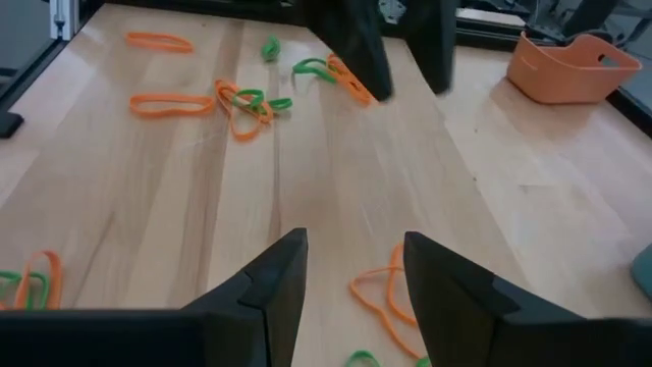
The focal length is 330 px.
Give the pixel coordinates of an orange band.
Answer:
[382,297]

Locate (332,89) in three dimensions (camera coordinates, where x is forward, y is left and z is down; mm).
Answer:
(386, -5, -111)

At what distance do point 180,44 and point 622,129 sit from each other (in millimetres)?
583

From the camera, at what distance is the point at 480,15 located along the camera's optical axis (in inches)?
25.04

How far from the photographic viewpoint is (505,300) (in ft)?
0.206

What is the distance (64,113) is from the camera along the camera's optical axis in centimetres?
28.8

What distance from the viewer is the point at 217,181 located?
0.870 ft

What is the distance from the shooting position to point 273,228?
24.5cm

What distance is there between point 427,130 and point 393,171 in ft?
0.281

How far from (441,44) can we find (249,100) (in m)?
0.201

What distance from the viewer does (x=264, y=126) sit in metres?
0.321

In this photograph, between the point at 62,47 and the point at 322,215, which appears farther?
the point at 62,47

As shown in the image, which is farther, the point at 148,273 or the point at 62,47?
the point at 62,47

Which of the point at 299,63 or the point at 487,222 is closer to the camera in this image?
the point at 487,222

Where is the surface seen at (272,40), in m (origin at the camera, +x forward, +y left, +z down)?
(0.439, 0.075, -0.192)

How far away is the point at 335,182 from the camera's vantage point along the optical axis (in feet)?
0.940

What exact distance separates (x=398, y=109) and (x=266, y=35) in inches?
8.53

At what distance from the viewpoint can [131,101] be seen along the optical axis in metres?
0.312
